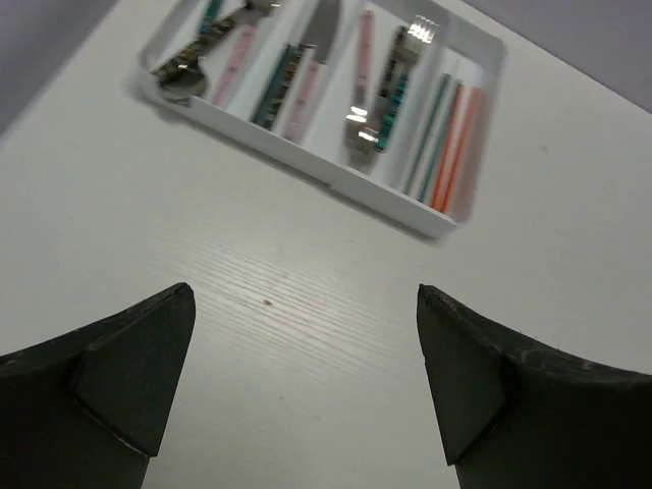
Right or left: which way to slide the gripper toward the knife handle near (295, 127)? Left
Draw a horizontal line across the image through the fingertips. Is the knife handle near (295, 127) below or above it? Above
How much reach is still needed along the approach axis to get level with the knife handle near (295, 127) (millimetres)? 264 mm
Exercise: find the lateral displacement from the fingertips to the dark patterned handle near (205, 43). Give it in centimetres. Left 11 cm
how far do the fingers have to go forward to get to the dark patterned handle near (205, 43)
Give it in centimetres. 31 cm
